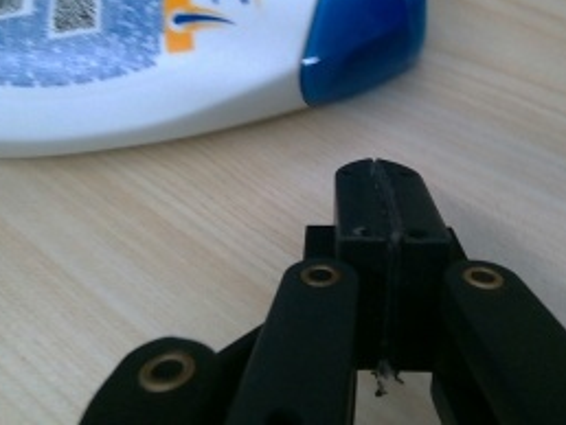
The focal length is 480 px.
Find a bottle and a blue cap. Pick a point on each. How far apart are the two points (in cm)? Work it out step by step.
Bottle: pixel (150, 49), depth ≈ 12.7 cm
Blue cap: pixel (369, 14), depth ≈ 12.7 cm
Difference in the image plane ≈ 5.9 cm
Depth difference = 12.7 - 12.7 = 0.0 cm
Straight-line distance = √(difference in the image plane² + depth difference²) = √(5.9² + 0.0²) = 5.9 cm
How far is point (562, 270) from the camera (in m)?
0.122
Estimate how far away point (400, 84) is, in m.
0.151
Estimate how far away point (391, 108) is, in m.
0.148
